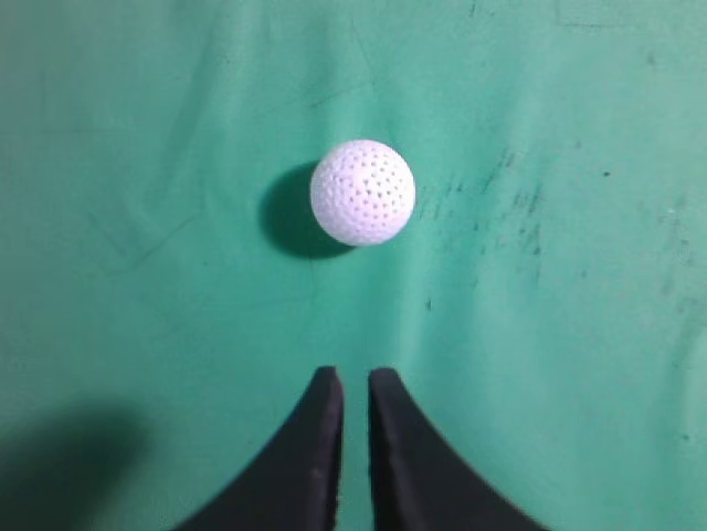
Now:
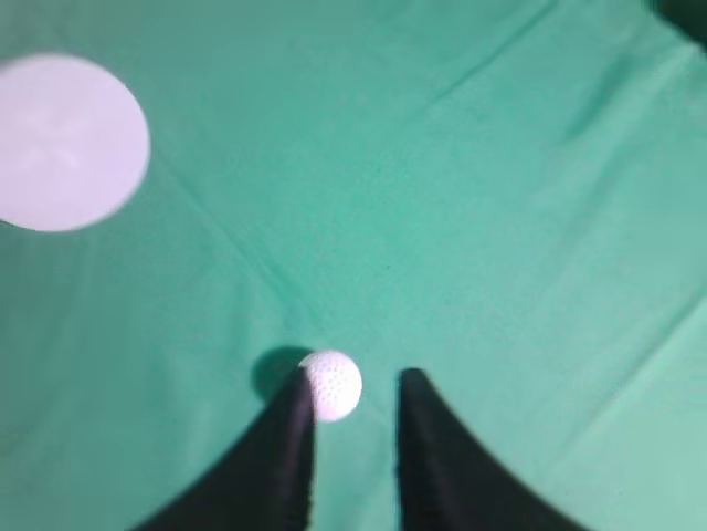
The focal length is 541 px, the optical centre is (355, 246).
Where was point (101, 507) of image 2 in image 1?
out of view
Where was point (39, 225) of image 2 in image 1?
out of view
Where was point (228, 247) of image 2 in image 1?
out of view
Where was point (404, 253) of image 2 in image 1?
out of view
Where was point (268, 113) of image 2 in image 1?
out of view
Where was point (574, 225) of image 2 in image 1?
out of view
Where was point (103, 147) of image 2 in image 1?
out of view
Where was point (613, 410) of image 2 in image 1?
out of view
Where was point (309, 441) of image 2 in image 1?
on the gripper
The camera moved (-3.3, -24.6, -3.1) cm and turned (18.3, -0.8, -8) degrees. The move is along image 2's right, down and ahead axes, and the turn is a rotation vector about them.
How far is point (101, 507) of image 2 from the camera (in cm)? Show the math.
Same point in image 1: out of view, so can't triangulate
Depth ≈ 30.9 cm
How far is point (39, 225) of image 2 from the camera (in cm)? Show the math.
Same point in image 1: out of view, so can't triangulate
Depth ≈ 35.6 cm
